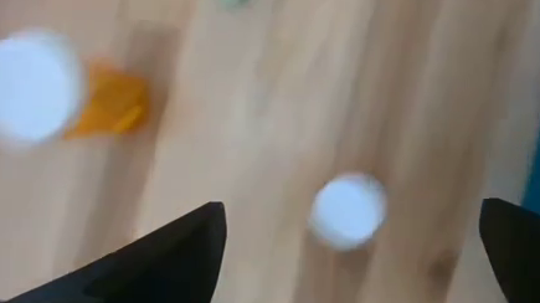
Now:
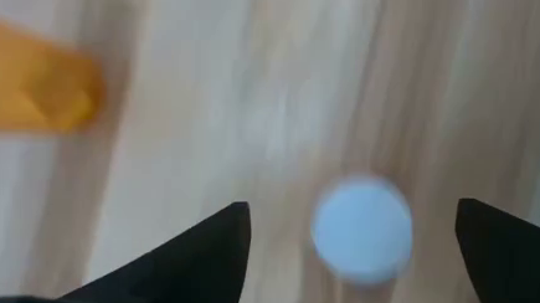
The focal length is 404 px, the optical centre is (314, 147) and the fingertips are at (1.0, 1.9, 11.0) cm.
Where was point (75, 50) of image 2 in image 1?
[123, 69]
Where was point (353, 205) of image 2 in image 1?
[342, 194]
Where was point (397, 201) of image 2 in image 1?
[377, 192]
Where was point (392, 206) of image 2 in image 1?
[373, 196]
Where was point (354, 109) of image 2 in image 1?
[345, 122]
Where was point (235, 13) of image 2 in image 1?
[253, 47]
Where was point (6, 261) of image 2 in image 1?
[64, 242]
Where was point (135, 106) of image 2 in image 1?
[173, 116]
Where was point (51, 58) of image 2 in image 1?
[107, 77]
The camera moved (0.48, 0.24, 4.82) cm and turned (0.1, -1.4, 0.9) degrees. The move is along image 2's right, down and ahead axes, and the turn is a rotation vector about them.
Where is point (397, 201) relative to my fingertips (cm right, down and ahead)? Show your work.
Same point in image 1: (377, 192)
Lens distortion: small
Corrected for the turn = (377, 192) rotated by (-0.1, 1.4, -0.9) degrees = (388, 192)
Disparity in x = 388 - 397 = -9 px, too small to triangulate
Depth by eye ≈ 9.8 cm
Right of the camera = (x - centre x) * depth / focal length = (397 - 314) * 9.8 / 404 = 2.0 cm
Down from the camera = (y - centre y) * depth / focal length = (201 - 147) * 9.8 / 404 = 1.3 cm
Offset = (right, down, depth) - fingertips = (2.0, 1.3, 9.8) - (1.0, 1.9, 11.0) = (1.0, -0.6, -1.2) cm
Between the fingers? yes
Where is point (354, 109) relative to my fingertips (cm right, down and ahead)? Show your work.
Same point in image 1: (345, 122)
Lens distortion: small
Corrected for the turn = (345, 122) rotated by (-0.1, 1.4, -0.9) degrees = (355, 122)
Disparity in y = 122 - 109 = 13 px
Pixels from centre = 122 - 147 = -25 px
Depth = (focal length * move down - pixels from centre * move ahead) / disparity = (404 * 0.24 - (-25) * 4.82) / 13 = (96.96 - (-120.5)) / 13 = 217.46 / 13 = 16.7 cm
Right of the camera = (x - centre x) * depth / focal length = (354 - 314) * 16.7 / 404 = 1.7 cm
Down from the camera = (y - centre y) * depth / focal length = (109 - 147) * 16.7 / 404 = -1.6 cm
Offset = (right, down, depth) - fingertips = (1.7, -1.6, 16.7) - (1.0, 1.9, 11.0) = (0.7, -3.5, 5.7) cm
Between the fingers? no
